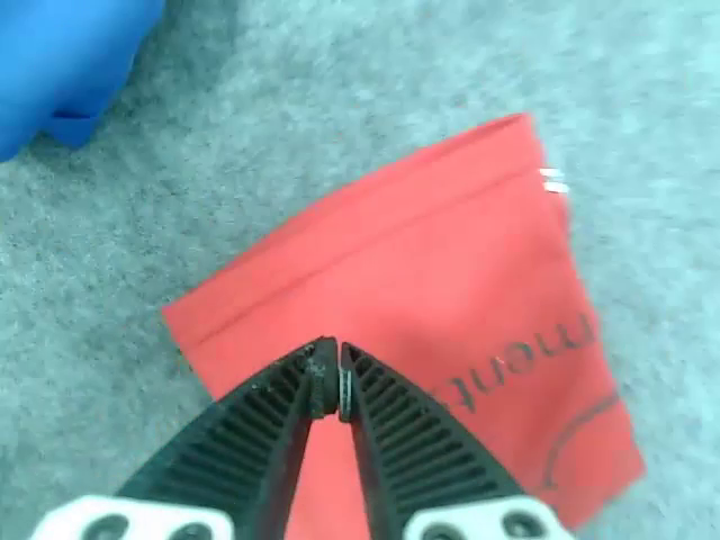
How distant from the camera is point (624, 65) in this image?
213 mm

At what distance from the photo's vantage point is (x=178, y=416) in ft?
0.654

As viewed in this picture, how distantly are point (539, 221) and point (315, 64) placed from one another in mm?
108

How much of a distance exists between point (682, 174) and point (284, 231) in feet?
0.575

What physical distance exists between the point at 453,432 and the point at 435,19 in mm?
163

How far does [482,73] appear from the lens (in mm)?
203

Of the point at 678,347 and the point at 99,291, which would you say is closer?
the point at 99,291

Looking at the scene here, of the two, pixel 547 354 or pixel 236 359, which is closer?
pixel 236 359

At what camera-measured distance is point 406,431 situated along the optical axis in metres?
0.097

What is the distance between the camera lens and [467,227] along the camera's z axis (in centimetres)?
20.2

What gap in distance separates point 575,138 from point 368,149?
0.088 meters

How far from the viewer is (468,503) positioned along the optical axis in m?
0.080

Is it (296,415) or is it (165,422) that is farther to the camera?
(165,422)

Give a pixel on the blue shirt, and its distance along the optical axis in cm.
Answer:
(56,57), 14.2 cm

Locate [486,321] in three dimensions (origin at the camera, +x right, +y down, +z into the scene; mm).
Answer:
(47, 21, 206)

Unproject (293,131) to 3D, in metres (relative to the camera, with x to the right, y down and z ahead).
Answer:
(-0.030, -0.053, 0.193)

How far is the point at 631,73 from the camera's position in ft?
0.703

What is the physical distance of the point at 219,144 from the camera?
0.190m
